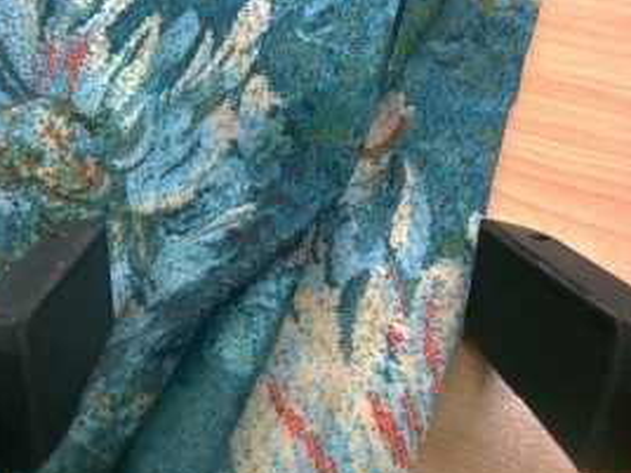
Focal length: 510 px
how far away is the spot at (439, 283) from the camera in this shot 9.3 cm
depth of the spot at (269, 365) 8.7 cm
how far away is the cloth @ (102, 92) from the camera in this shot 11.7 cm
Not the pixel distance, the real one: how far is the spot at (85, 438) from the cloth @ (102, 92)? 8.0 cm
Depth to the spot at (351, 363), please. 10.3 cm
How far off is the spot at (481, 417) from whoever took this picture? 11.0 cm
